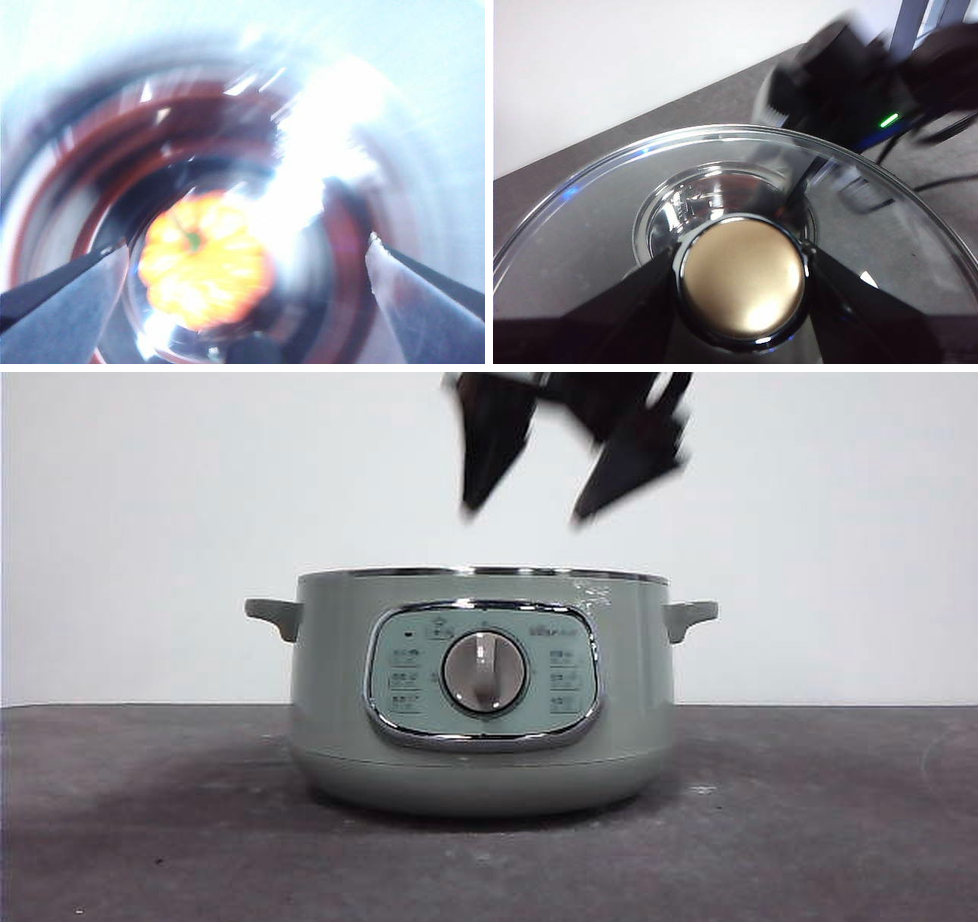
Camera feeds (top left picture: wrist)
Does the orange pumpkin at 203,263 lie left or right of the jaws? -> From what I can see, left.
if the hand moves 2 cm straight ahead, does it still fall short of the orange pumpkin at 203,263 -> yes
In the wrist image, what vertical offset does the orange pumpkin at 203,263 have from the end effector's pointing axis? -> It's 3.8 cm down.
